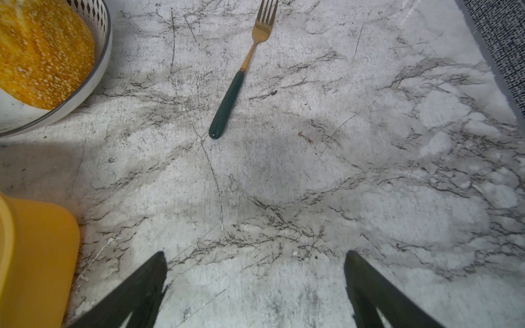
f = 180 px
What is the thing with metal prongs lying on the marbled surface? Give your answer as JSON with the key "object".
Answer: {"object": "fork"}
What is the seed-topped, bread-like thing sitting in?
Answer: It is sitting in a white bowl with a dark patterned inside.
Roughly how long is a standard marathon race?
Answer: A standard marathon is about 42.2 kilometres long.
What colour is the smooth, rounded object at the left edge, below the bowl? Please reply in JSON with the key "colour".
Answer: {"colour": "yellow"}
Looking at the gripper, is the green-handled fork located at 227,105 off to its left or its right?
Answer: Left.
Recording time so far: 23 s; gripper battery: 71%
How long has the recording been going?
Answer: The recording has been going for 23 s.
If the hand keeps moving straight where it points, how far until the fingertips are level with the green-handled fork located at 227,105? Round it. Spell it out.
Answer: Fifteen centimetres.
